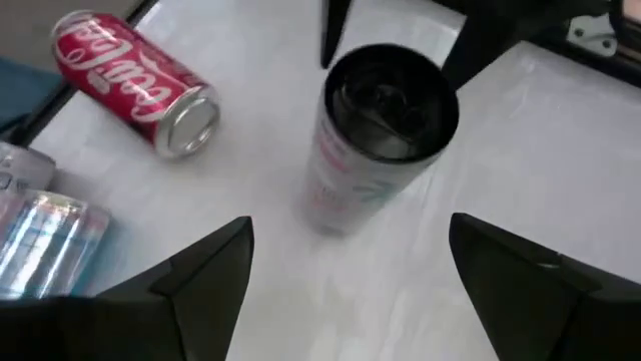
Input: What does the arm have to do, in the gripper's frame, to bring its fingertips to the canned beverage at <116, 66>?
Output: Left: 0.155 metres; up: 0.051 metres; forward: 0.147 metres
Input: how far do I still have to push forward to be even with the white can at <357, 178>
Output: Approximately 0.040 metres
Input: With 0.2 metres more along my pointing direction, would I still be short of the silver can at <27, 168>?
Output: No
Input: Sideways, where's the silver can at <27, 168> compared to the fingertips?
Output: Left: 0.205 metres
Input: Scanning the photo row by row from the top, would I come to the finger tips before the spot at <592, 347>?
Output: Yes
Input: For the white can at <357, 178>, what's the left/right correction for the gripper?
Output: Right: 0.006 metres
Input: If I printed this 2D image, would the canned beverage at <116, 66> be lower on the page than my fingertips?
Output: No
